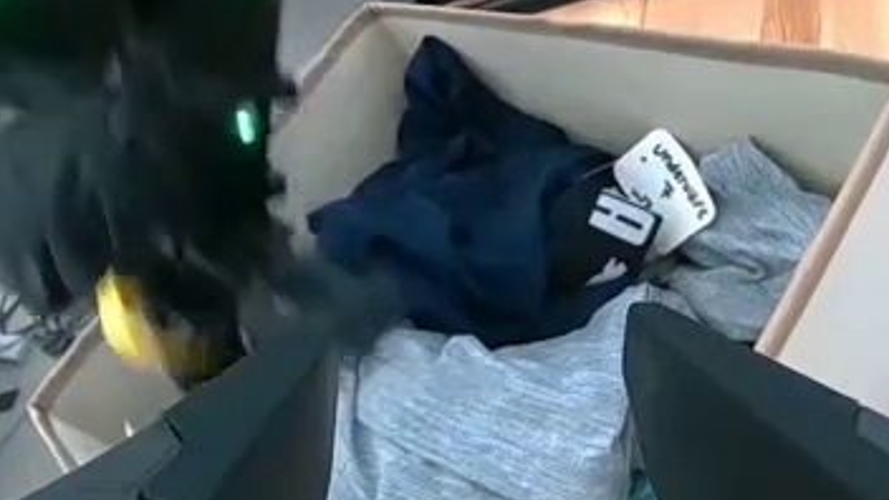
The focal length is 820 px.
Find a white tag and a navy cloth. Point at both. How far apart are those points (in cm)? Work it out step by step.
White tag: at (652, 193), depth: about 34.3 cm
Navy cloth: at (435, 226), depth: about 34.3 cm
Gap in the image plane: about 9.2 cm
Depth gap = 34.3 - 34.3 = 0.0 cm
Distance = sqrt(gap in the image plane^2 + depth gap^2) = sqrt(9.2^2 + 0.0^2) = 9.2 cm
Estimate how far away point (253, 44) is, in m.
0.271
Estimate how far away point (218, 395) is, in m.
0.079
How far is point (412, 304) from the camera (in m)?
0.348
